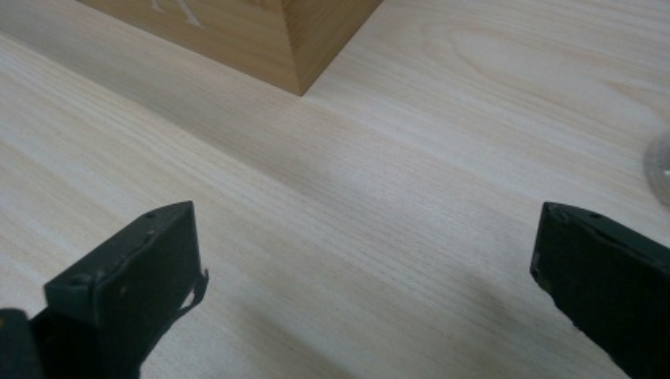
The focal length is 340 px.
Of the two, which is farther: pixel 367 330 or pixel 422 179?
pixel 422 179

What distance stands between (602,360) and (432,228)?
6.0cm

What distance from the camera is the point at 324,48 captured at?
149 mm

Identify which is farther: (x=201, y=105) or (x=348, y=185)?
(x=201, y=105)

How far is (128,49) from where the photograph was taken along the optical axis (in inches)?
6.87

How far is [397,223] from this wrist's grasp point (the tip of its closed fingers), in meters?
0.017

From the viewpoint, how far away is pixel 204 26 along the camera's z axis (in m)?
0.147

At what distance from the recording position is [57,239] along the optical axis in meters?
0.127

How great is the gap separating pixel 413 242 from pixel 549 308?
4.5cm

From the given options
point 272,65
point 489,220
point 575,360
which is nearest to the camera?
point 575,360

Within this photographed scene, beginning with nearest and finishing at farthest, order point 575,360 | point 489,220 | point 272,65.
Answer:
point 575,360
point 489,220
point 272,65

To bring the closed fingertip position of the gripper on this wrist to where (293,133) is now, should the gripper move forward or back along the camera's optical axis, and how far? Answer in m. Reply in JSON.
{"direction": "forward", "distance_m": 0.030}

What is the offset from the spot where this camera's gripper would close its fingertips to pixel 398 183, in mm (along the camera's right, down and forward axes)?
(15, -9, 16)

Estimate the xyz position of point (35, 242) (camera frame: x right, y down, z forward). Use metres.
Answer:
(-0.111, 0.020, 0.127)

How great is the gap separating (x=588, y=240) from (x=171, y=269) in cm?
8.6

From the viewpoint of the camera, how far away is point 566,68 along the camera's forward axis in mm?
150

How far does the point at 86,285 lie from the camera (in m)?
0.052

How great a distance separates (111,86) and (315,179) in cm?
11.3

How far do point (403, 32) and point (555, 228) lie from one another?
12.5cm

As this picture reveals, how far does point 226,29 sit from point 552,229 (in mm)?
135

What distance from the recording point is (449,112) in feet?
0.467

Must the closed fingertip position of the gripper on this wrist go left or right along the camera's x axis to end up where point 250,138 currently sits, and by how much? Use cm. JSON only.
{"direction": "left", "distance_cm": 4.4}

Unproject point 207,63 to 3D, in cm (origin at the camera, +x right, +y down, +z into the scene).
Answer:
(-6.1, -6.1, 16.5)

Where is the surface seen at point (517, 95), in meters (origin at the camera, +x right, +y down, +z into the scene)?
(0.078, -0.040, 0.145)

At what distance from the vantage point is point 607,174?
0.125m

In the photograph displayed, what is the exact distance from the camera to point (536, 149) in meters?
0.132

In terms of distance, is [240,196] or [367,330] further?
[240,196]
